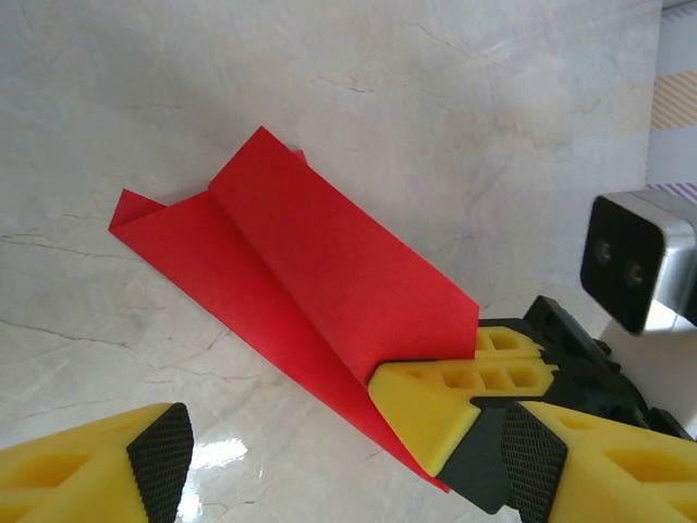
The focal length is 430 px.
The surface at column 340, row 123 and the surface at column 377, row 313 are 9.0cm apart.
Of the surface at column 377, row 313 and the surface at column 622, row 109, the one sitting further away is the surface at column 622, row 109.
The surface at column 181, row 319 has a depth from the camera of 14.4cm.
From the viewpoint of this photo, the surface at column 340, row 123 is 18.9cm away.
The estimated depth of the surface at column 71, row 226 from the camera is 12.0cm.
The surface at column 181, row 319 and the surface at column 592, row 385 are 14.3cm apart.
